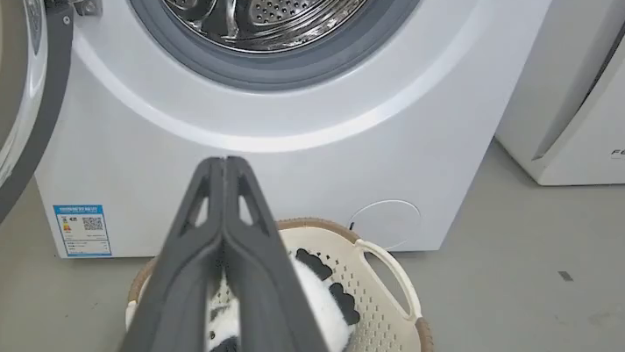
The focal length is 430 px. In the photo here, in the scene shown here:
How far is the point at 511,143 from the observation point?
1.04 meters

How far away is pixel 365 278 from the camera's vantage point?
22.02 inches

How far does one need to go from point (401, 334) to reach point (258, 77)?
33.5cm

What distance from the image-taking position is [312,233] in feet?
1.92

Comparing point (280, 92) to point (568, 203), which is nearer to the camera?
point (280, 92)

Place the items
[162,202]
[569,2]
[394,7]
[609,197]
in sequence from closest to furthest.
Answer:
[394,7], [162,202], [569,2], [609,197]

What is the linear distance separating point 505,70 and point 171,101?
0.41 meters

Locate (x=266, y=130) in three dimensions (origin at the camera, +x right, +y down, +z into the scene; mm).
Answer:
(-61, -59, 555)

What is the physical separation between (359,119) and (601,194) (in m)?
0.69

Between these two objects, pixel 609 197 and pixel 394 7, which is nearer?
pixel 394 7

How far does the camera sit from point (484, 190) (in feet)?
3.12

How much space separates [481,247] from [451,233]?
52 mm

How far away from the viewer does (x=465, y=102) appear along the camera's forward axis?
1.870 ft

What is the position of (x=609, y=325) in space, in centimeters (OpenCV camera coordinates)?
(44.4, 22.4, 73.1)

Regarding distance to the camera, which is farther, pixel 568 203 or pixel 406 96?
pixel 568 203

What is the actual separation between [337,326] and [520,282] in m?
0.39

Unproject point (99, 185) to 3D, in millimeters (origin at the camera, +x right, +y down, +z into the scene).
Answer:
(-287, 15, 540)

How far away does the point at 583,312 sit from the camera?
2.436 feet

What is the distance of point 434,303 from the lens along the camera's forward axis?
28.04 inches

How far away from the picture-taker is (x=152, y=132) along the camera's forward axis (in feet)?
1.65

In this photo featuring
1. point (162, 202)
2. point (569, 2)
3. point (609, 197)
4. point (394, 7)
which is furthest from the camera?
point (609, 197)

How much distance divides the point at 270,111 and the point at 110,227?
294mm

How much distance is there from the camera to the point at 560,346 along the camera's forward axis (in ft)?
2.25
